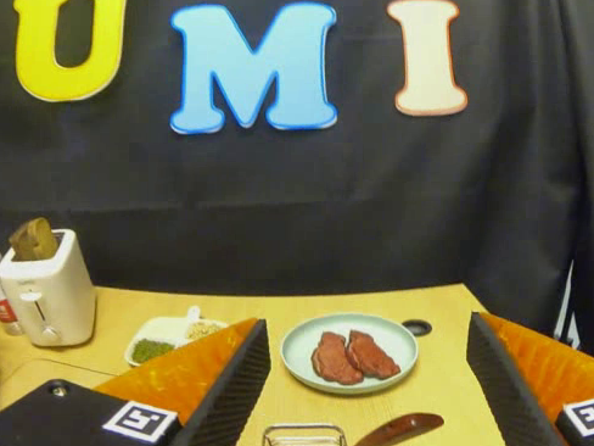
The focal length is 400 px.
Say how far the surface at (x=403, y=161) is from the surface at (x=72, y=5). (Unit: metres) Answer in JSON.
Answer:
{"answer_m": 0.844}
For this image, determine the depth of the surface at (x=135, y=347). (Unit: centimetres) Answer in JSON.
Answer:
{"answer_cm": 56.0}
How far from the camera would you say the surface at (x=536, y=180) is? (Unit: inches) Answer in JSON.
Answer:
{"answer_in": 28.8}
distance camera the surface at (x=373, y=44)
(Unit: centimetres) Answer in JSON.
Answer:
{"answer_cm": 72.4}
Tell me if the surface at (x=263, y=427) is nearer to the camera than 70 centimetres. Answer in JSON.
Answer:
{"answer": true}
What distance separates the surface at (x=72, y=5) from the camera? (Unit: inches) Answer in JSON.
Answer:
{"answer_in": 24.9}
